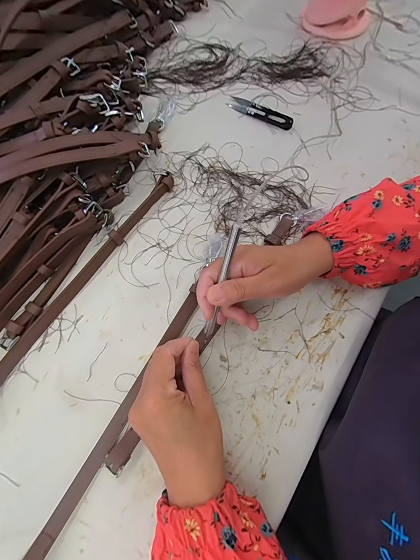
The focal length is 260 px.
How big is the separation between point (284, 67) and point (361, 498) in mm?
545

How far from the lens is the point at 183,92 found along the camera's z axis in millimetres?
395

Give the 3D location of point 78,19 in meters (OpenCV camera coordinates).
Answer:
(-0.168, -0.331, 0.332)

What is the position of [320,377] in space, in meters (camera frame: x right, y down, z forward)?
(0.123, 0.108, 0.290)

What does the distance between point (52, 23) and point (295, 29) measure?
14.12 inches

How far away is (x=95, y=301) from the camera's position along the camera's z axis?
31.2cm

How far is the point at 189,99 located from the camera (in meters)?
0.392

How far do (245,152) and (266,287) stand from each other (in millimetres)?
230

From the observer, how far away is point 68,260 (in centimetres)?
32.2

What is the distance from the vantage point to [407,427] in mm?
193

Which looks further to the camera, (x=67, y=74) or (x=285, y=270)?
(x=67, y=74)

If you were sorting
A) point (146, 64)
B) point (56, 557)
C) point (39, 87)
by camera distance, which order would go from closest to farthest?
point (56, 557), point (39, 87), point (146, 64)

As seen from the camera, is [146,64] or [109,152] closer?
[109,152]

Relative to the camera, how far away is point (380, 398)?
22.4cm

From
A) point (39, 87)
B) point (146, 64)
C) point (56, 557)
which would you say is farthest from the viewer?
point (146, 64)

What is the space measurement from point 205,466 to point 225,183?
319 millimetres

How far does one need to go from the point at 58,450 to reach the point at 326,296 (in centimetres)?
34.0

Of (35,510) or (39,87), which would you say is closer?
(35,510)

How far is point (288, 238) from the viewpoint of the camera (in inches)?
13.39

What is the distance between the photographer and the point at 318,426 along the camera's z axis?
0.275 meters

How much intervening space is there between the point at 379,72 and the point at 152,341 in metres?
0.522

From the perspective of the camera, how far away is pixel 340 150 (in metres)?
0.375

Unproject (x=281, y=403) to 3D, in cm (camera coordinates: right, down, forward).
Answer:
(7.7, 13.3, 28.3)
